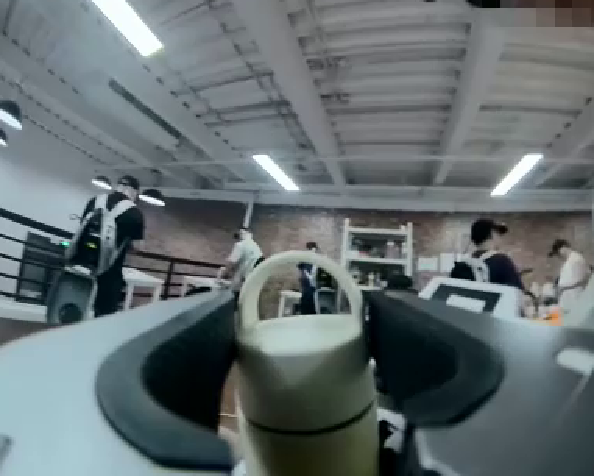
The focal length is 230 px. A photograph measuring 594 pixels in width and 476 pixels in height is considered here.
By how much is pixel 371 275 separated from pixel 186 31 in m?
3.713

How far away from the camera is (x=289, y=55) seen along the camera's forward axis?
4.967 ft

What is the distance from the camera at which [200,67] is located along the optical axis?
75.60 inches

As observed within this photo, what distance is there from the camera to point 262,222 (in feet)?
15.178

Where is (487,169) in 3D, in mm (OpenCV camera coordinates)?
(2940, -914, 2928)

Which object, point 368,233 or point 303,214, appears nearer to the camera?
point 368,233

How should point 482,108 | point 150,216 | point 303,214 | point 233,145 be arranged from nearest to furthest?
point 482,108 → point 233,145 → point 303,214 → point 150,216

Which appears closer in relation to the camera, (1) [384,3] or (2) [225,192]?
(1) [384,3]

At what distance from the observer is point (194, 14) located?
1.287 metres

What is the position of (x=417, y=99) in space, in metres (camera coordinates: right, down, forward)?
(1.270, -1.388, 1.993)

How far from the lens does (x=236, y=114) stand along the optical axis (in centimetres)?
272.0

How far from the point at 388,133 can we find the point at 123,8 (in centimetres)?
295.4

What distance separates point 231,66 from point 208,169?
2.796 m

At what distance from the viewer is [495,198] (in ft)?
11.141

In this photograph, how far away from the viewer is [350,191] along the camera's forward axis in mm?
3978

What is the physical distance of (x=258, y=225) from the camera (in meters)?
4.643

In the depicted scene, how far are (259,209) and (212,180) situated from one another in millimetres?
1252

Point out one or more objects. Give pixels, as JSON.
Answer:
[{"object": "lid", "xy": [301, 369]}]
